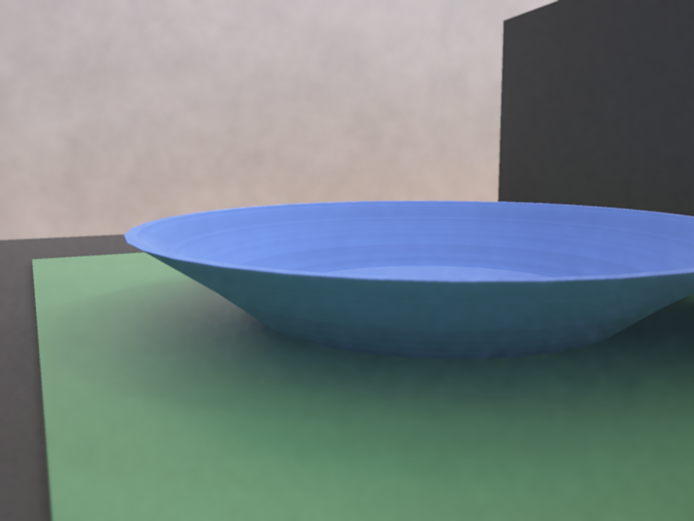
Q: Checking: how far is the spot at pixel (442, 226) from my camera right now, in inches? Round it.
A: 11 in
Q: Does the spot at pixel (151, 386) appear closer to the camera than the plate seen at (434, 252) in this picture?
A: yes
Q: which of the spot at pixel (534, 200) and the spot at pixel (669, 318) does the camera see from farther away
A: the spot at pixel (534, 200)
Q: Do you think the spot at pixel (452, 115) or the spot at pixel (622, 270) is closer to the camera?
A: the spot at pixel (622, 270)
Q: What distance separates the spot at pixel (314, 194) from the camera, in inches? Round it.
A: 26 in
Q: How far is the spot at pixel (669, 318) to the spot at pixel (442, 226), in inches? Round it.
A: 4 in
